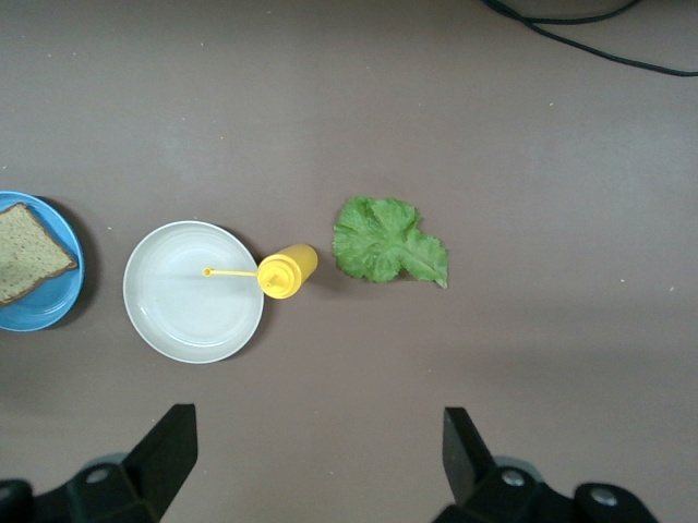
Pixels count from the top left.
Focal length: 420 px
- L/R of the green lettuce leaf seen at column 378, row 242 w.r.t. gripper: right
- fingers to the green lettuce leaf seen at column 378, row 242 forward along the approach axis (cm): 40.1
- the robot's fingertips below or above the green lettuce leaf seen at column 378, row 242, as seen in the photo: below
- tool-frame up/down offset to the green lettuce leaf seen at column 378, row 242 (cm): 4.1 up
